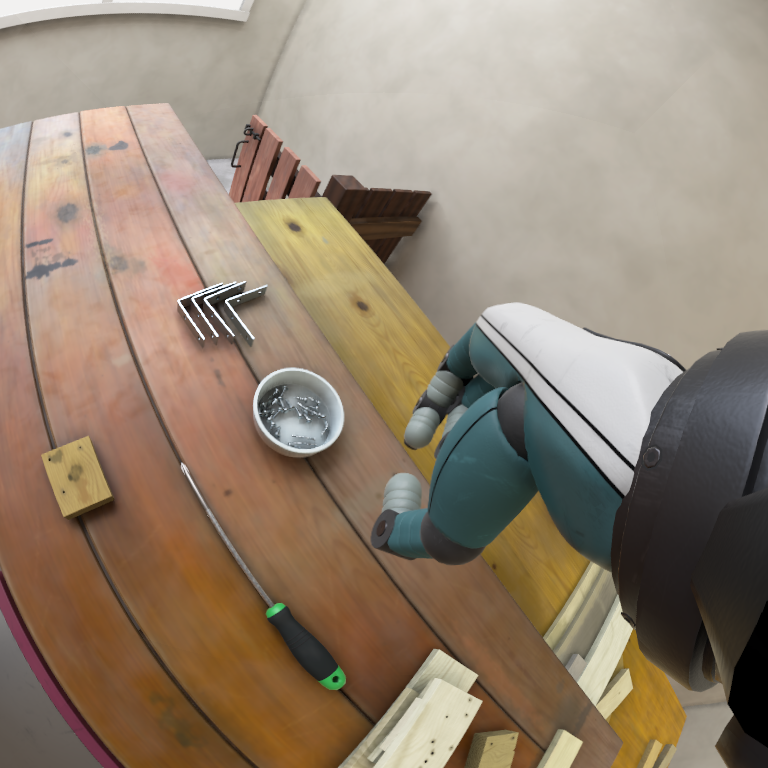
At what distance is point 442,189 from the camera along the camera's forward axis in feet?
4.22

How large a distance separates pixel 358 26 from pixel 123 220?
1.66 m

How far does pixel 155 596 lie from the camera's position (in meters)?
0.23

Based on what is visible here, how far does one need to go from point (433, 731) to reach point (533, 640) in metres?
0.21

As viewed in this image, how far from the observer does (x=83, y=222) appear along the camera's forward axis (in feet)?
1.19

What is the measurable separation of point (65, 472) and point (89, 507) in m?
0.04

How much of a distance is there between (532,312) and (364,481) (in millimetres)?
311

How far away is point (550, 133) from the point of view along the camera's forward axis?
0.93m

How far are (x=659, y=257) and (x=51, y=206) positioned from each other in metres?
1.42

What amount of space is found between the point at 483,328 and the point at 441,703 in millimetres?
320

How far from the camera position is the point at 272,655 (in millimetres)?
251

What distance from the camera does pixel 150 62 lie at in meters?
1.11

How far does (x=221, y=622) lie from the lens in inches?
9.75

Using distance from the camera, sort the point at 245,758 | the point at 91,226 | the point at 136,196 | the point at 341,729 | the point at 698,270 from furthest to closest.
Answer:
the point at 698,270, the point at 136,196, the point at 91,226, the point at 341,729, the point at 245,758

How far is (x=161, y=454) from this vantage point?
0.30m

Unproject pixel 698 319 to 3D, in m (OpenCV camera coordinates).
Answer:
(0.948, -0.194, 0.824)

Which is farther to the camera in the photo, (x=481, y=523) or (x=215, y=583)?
(x=215, y=583)

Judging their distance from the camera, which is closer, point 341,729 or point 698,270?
point 341,729

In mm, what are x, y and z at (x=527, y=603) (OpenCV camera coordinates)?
(237, 363, 507)

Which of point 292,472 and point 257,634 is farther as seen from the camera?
point 292,472

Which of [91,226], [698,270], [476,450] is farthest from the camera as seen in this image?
[698,270]

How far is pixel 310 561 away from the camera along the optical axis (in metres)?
0.32

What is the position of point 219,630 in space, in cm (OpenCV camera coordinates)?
(-13.8, 20.7, 24.3)
